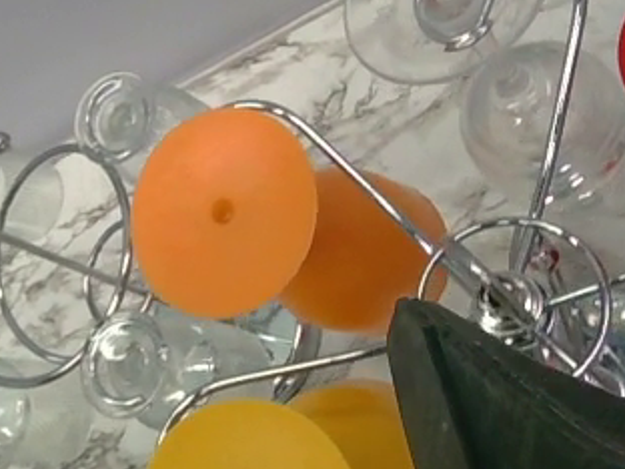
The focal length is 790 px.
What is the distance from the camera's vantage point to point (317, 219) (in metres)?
0.260

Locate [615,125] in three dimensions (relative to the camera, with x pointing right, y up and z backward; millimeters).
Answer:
(201, 73, -556)

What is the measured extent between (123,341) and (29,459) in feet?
0.517

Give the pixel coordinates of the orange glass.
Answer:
(225, 239)

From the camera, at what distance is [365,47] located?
26.9 centimetres

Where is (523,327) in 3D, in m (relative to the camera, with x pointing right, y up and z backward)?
(0.061, -0.027, -0.240)

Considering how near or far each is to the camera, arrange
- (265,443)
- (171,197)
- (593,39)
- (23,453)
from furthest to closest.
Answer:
(593,39), (23,453), (171,197), (265,443)

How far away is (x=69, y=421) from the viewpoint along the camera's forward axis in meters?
0.508

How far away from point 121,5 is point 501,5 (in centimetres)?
45.4

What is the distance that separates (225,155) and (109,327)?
6.60 inches

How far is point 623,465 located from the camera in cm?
7.6

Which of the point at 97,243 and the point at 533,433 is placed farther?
the point at 97,243

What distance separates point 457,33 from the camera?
0.260 m

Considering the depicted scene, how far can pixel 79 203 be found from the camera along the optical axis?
75.0cm

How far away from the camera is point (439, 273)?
26.9 centimetres

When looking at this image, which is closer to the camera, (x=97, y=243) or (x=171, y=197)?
(x=171, y=197)

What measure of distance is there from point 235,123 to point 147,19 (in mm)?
428

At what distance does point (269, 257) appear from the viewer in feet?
0.865
